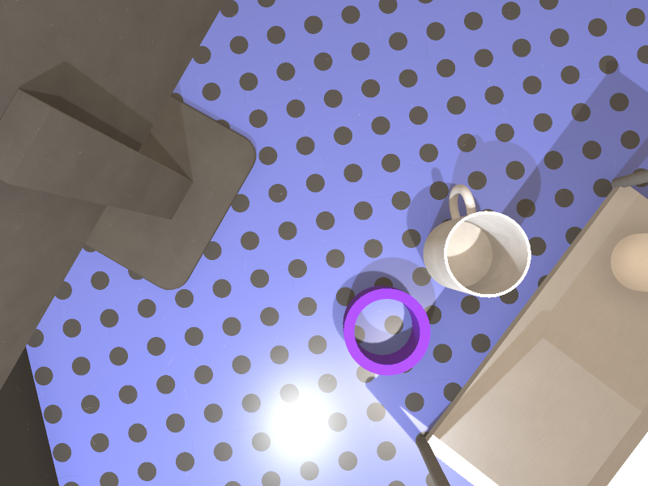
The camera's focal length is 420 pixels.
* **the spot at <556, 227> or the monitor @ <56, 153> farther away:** spot at <556, 227>
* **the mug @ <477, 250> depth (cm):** 53.2
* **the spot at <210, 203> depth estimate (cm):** 53.4
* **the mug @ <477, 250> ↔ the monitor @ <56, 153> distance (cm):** 45.4
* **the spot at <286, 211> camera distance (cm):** 54.2
